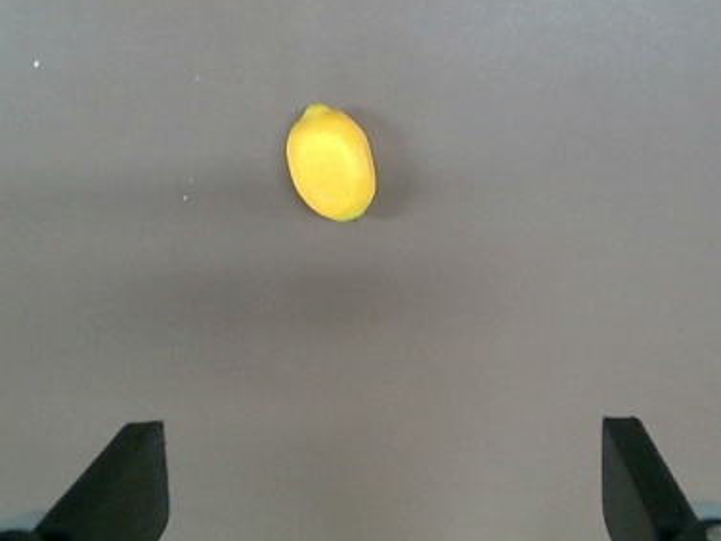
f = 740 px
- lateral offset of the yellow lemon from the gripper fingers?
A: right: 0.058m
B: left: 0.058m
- B: left: 0.058m
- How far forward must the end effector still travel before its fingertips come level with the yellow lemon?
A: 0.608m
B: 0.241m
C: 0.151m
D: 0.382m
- D: 0.382m
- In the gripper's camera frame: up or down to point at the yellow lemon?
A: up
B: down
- A: up
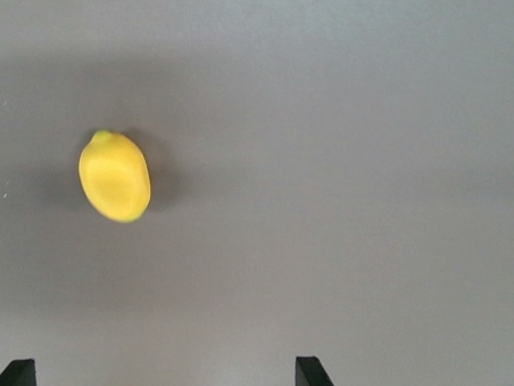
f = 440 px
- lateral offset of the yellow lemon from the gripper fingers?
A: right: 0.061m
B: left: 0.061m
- B: left: 0.061m
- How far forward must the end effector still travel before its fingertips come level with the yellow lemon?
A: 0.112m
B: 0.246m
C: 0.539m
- B: 0.246m
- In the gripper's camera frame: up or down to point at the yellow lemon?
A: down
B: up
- B: up
